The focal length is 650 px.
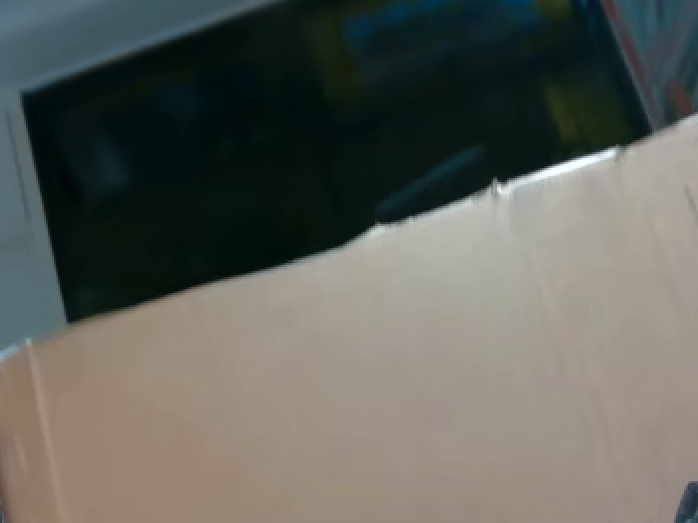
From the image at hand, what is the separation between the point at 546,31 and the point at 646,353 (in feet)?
7.315

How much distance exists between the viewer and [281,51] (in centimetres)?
278.9

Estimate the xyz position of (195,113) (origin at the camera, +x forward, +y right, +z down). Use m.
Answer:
(2.786, -0.659, -0.633)

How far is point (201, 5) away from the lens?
110.59 inches

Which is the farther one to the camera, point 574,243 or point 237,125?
point 237,125

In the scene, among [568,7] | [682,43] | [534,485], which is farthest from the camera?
[568,7]

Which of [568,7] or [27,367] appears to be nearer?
[27,367]

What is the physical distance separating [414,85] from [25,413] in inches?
85.35

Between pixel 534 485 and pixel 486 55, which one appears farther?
pixel 486 55

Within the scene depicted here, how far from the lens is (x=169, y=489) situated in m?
0.800

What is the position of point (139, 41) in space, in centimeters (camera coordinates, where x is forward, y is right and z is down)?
(288.8, -93.3, -97.8)

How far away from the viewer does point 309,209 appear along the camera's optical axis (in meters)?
2.650

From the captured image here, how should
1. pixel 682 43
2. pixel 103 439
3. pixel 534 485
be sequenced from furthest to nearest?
pixel 682 43
pixel 103 439
pixel 534 485

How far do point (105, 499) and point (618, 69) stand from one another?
2.441m

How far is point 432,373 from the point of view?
0.768 m

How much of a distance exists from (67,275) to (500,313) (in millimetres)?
2390

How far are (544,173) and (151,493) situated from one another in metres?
0.625

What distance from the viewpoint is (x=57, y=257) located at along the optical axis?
108.18 inches

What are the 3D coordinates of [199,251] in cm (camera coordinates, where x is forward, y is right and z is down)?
(267.2, -61.8, -4.0)

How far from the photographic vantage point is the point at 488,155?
8.539 ft

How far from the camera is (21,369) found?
873 mm

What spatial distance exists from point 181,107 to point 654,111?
186.5cm

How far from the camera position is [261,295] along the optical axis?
815mm
